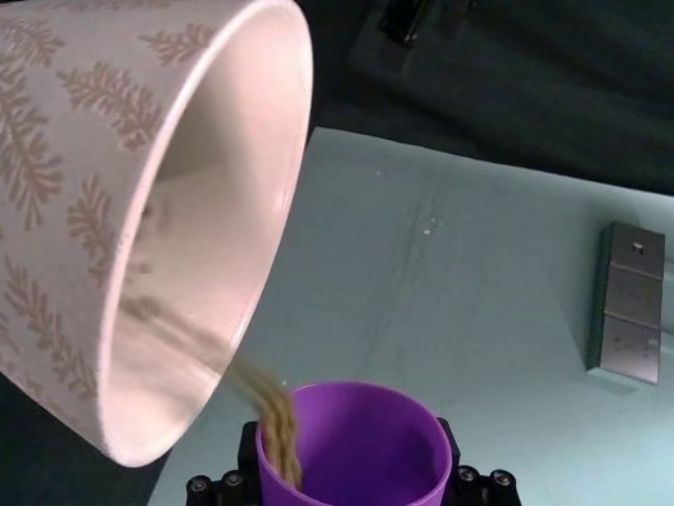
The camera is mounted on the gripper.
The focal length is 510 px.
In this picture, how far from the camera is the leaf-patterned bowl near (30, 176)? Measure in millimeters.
93 millimeters
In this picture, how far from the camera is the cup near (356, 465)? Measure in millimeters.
160 millimeters
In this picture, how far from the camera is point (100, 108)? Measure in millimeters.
92 millimeters
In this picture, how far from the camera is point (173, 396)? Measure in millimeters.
164 millimeters
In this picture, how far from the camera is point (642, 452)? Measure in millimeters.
758 millimeters
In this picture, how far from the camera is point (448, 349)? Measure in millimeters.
799 millimeters
